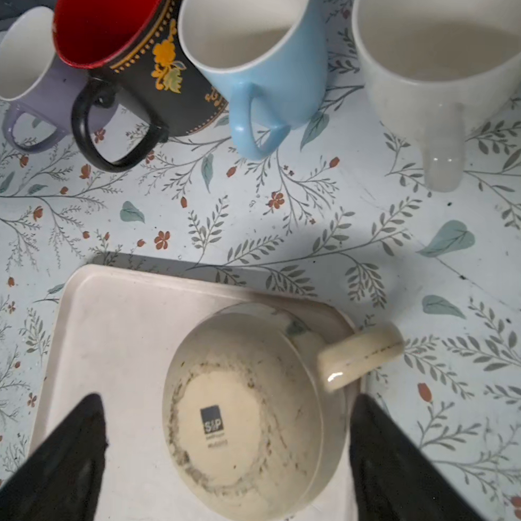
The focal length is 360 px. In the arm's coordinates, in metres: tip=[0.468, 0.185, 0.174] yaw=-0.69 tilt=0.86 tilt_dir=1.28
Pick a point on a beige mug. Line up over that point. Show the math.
Beige mug: pixel (254, 415)
Where the gripper would land: (304, 381)
Gap right in the image ≈ -0.020 m
Gap up in the image ≈ -0.012 m
Image right, in the arm's axes = (cos(yaw), sin(yaw)) = (cos(-0.69), sin(-0.69)) = (0.771, -0.637)
Image up, in the arm's axes = (-sin(yaw), cos(yaw)) = (0.637, 0.771)
Move = gap right × image right + gap up × image up = -0.020 × (0.771, -0.637) + (-0.012) × (0.637, 0.771) = (-0.023, 0.003) m
Goal = tip + move = (0.468, 0.185) + (-0.023, 0.003) = (0.445, 0.188) m
Length of the move = √((-0.023)² + 0.003²) = 0.023 m
Lined up before the move (within 0.02 m)? 0.023 ≥ 0.02, so no
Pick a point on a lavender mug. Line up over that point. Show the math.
Lavender mug: pixel (38, 82)
Where the gripper would land: (304, 381)
Gap right in the image ≈ -0.213 m
Gap up in the image ≈ 0.206 m
Image right, in the arm's axes = (cos(yaw), sin(yaw)) = (cos(-0.69), sin(-0.69)) = (0.771, -0.637)
Image up, in the arm's axes = (-sin(yaw), cos(yaw)) = (0.637, 0.771)
Move = gap right × image right + gap up × image up = -0.213 × (0.771, -0.637) + 0.206 × (0.637, 0.771) = (-0.033, 0.295) m
Goal = tip + move = (0.468, 0.185) + (-0.033, 0.295) = (0.435, 0.480) m
Length of the move = √((-0.033)² + 0.295²) = 0.297 m
Lined up before the move (within 0.02 m)? 0.297 ≥ 0.02, so no
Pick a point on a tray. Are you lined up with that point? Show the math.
Tray: pixel (127, 314)
Where the gripper would land: (304, 381)
Gap right in the image ≈ -0.172 m
Gap up in the image ≈ 0.033 m
Image right, in the arm's axes = (cos(yaw), sin(yaw)) = (cos(-0.69), sin(-0.69)) = (0.771, -0.637)
Image up, in the arm's axes = (-sin(yaw), cos(yaw)) = (0.637, 0.771)
Move = gap right × image right + gap up × image up = -0.172 × (0.771, -0.637) + 0.033 × (0.637, 0.771) = (-0.112, 0.135) m
Goal = tip + move = (0.468, 0.185) + (-0.112, 0.135) = (0.356, 0.320) m
Length of the move = √((-0.112)² + 0.135²) = 0.175 m
Lined up (within 0.02 m)? 0.175 ≥ 0.02, so no
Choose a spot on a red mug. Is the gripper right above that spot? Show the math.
Red mug: pixel (120, 0)
Where the gripper would land: (304, 381)
Gap right in the image ≈ -0.133 m
Gap up in the image ≈ 0.254 m
Image right, in the arm's axes = (cos(yaw), sin(yaw)) = (cos(-0.69), sin(-0.69)) = (0.771, -0.637)
Image up, in the arm's axes = (-sin(yaw), cos(yaw)) = (0.637, 0.771)
Move = gap right × image right + gap up × image up = -0.133 × (0.771, -0.637) + 0.254 × (0.637, 0.771) = (0.059, 0.281) m
Goal = tip + move = (0.468, 0.185) + (0.059, 0.281) = (0.527, 0.466) m
Length of the move = √(0.059² + 0.281²) = 0.287 m
Lined up (within 0.02 m)? 0.287 ≥ 0.02, so no
